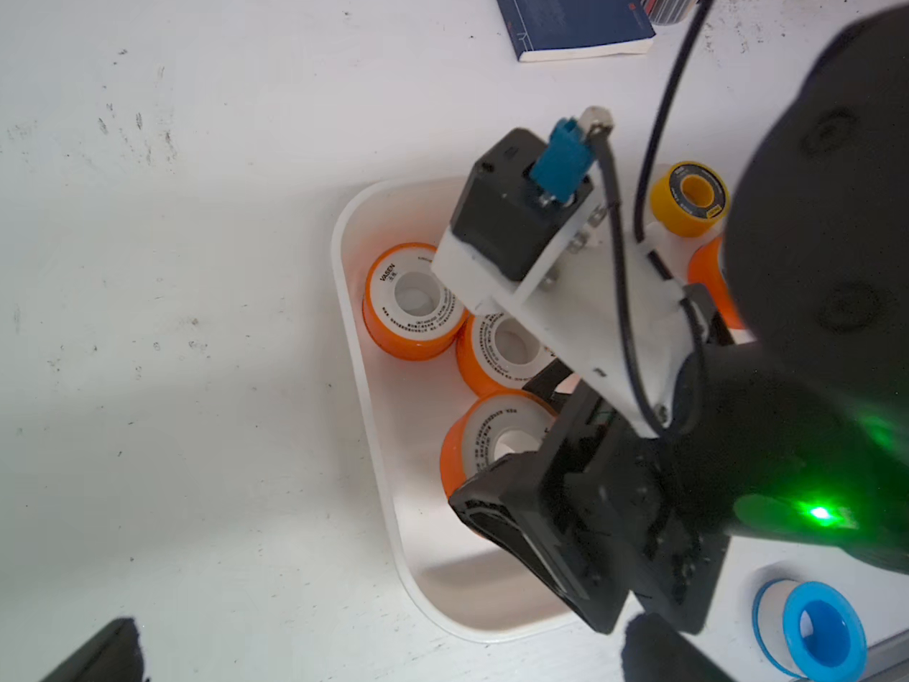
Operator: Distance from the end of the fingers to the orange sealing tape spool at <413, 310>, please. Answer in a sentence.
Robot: That's about 24.5 cm.
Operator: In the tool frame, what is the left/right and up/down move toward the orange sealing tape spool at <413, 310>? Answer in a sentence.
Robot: It's 0.9 cm to the right and 2.5 cm down.
